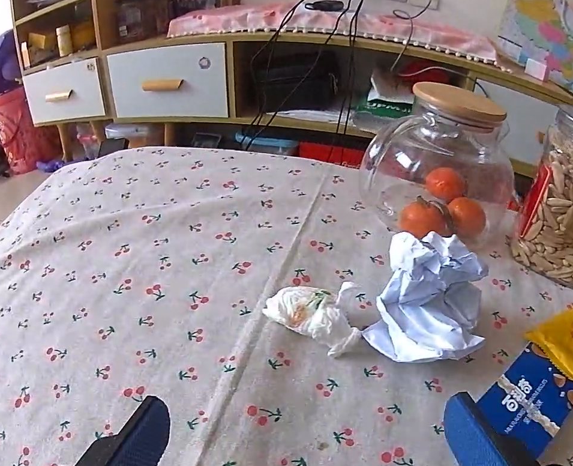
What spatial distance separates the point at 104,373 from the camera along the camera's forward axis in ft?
0.674

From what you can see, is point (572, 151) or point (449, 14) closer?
point (572, 151)

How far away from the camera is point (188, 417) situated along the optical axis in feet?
0.603

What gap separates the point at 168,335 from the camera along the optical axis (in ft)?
0.755

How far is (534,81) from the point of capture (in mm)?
655

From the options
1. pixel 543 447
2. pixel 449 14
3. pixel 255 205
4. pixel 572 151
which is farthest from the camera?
pixel 449 14

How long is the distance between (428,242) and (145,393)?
0.186 m

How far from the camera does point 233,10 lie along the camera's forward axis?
0.848 m

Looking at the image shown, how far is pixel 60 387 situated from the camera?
0.194m

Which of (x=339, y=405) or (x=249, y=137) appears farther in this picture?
(x=249, y=137)

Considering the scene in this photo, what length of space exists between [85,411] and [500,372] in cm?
27.3

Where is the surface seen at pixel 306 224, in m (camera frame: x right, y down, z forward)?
(0.018, -0.007, 0.323)

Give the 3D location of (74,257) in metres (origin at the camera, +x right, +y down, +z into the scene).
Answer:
(-0.193, 0.014, 0.297)

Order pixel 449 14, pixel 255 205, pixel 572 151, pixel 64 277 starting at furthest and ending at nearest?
1. pixel 449 14
2. pixel 255 205
3. pixel 64 277
4. pixel 572 151

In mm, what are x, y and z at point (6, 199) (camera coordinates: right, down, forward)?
(-1036, -179, 1086)

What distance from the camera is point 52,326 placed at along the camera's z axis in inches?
9.28

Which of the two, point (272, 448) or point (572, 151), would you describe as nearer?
point (272, 448)

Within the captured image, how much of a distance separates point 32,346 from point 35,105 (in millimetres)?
1152

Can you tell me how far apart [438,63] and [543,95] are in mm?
250

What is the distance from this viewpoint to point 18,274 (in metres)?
0.283

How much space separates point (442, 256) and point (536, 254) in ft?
0.571

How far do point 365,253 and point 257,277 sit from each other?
9.2 cm

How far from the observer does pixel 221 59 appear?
2.655 feet
